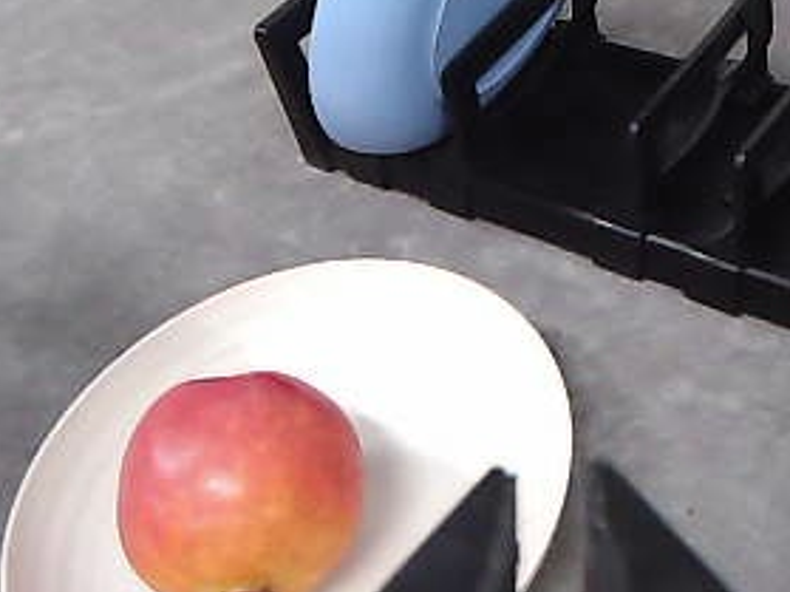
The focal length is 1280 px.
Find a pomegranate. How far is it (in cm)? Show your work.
Location: (242, 488)
Opposite edges: (134, 433), (346, 554)
Span in pixels = sqrt((346 - 134)**2 + (554 - 433)**2) = 244 px
Actual span ~ 7.9 cm
Distance from the camera = focal length * actual span / span in pixels = 1280 * 7.9 / 244 = 41.4 cm
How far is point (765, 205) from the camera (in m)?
0.491
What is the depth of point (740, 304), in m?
0.489
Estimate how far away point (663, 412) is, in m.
0.465
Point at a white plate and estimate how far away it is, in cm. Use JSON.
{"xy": [440, 380], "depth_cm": 48.3}
